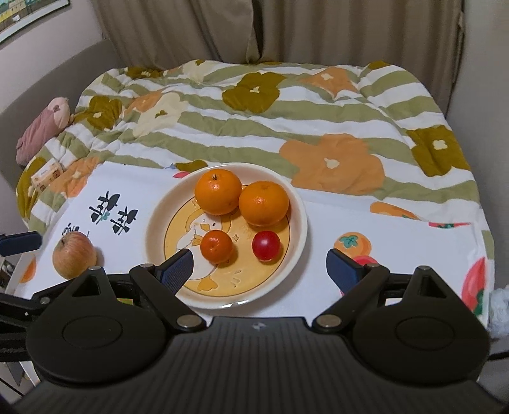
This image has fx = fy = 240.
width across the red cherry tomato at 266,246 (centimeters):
3.2
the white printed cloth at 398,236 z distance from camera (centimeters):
25.9
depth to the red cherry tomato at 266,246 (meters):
0.248
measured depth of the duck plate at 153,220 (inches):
11.3
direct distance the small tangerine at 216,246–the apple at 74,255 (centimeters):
20.0
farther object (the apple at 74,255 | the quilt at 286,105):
quilt
